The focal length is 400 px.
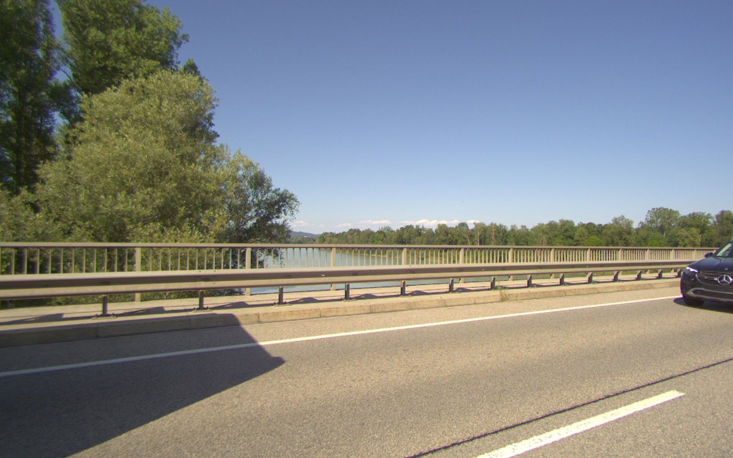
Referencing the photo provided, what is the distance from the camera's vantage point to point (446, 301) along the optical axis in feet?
27.1

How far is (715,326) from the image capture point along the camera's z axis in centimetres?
678

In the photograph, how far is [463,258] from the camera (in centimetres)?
1094

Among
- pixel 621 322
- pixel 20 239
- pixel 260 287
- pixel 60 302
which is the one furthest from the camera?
pixel 260 287

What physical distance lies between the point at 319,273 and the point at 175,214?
19.4ft

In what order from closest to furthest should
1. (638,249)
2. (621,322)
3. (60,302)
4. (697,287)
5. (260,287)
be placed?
(60,302), (621,322), (260,287), (697,287), (638,249)

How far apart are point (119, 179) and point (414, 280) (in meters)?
7.26

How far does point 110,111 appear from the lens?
999cm

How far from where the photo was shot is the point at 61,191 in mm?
7985

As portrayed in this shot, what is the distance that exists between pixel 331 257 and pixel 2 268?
6184 millimetres

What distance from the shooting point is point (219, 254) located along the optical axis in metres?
8.51

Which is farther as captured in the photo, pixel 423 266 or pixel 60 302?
pixel 423 266

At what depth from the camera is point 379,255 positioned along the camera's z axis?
9.60 m

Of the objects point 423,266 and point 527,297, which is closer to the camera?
point 423,266

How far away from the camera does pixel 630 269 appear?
49.7 ft

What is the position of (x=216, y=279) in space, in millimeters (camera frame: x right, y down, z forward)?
(-2365, 762, 6335)

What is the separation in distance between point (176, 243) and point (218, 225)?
1.09m

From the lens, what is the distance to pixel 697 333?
628cm

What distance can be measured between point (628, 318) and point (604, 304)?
1.48 m

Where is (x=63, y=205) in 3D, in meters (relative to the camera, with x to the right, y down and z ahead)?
(-6.44, -0.48, 8.56)

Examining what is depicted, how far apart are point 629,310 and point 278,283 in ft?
22.4

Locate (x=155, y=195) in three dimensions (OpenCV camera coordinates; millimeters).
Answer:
(-4535, -681, 8618)

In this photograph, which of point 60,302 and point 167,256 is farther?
point 167,256
